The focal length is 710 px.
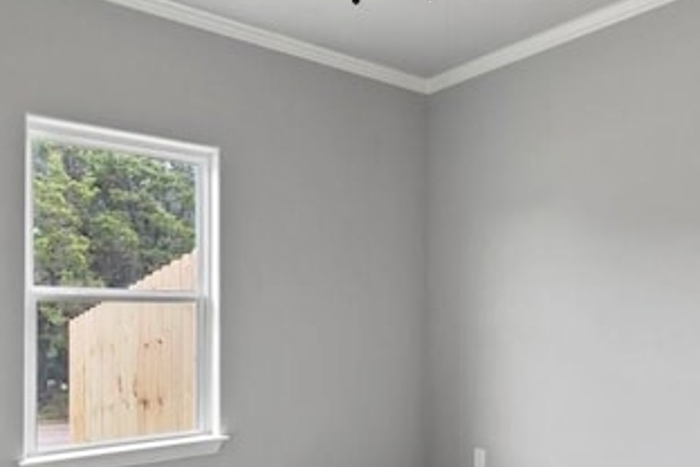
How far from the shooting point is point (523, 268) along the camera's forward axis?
3891 mm

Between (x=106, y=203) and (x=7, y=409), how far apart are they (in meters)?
1.02

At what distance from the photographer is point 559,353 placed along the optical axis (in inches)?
144

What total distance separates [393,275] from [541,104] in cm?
127

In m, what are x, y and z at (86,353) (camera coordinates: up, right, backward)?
(-0.55, -1.20, -3.20)

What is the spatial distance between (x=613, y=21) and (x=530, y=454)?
2.23 metres

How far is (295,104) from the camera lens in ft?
13.1

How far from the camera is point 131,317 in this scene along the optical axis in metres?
3.36

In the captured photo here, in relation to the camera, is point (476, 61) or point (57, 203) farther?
point (476, 61)

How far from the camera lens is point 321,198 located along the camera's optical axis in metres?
4.04

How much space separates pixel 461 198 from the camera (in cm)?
429

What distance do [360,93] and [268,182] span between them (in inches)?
34.2

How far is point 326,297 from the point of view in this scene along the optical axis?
3.98m

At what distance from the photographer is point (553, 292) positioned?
3734 mm

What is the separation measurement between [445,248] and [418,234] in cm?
20

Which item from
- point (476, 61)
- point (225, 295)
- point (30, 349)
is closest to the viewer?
point (30, 349)

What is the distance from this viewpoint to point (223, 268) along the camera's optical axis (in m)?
3.61

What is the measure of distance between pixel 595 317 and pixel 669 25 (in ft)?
4.54

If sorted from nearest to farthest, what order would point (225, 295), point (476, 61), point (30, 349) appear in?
point (30, 349)
point (225, 295)
point (476, 61)

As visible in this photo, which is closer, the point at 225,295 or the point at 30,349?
the point at 30,349

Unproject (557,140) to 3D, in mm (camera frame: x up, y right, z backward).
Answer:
(472, 1085, -3810)

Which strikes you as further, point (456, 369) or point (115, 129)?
point (456, 369)

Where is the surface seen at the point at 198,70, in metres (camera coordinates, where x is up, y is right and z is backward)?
(0.79, -0.75, -3.64)
